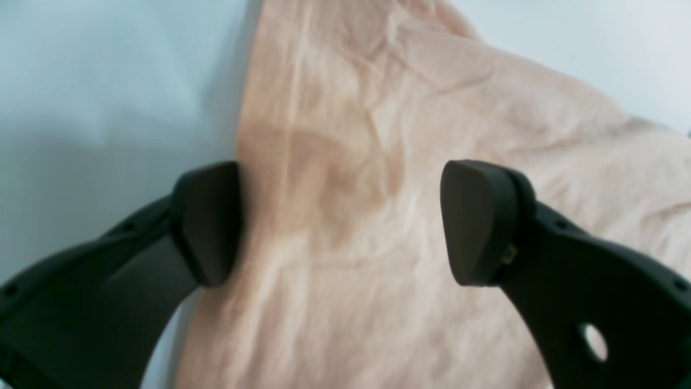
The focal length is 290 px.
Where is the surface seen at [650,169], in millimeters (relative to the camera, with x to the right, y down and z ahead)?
(210, -20, 202)

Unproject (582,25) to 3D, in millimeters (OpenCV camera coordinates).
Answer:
(162, -121, 202)

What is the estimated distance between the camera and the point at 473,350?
14.7cm

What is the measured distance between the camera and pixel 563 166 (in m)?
0.16

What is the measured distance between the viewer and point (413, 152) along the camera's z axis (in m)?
0.14

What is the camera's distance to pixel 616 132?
0.20 m

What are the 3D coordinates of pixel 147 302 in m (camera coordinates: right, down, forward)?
(-0.047, 0.024, 0.068)

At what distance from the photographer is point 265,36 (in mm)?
128

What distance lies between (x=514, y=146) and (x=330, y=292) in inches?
4.55

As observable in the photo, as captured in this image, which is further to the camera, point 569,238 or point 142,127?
point 142,127

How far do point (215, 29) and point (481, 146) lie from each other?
0.13 meters

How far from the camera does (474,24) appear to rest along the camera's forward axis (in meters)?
0.17

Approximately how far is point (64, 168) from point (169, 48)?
2.27 inches

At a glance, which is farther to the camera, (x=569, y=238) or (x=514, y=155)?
(x=514, y=155)

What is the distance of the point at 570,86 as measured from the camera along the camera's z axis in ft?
0.62

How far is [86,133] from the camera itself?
10.3 cm

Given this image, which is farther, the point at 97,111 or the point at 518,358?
the point at 518,358

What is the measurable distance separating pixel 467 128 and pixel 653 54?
0.699 feet

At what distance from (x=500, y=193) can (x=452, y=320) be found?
9.6cm

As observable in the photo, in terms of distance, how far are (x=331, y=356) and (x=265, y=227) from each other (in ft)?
0.20

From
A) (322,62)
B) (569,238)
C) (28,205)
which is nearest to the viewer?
(569,238)

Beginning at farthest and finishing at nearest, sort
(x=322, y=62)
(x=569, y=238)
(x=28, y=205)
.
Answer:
(x=322, y=62)
(x=28, y=205)
(x=569, y=238)

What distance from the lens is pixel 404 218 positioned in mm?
140
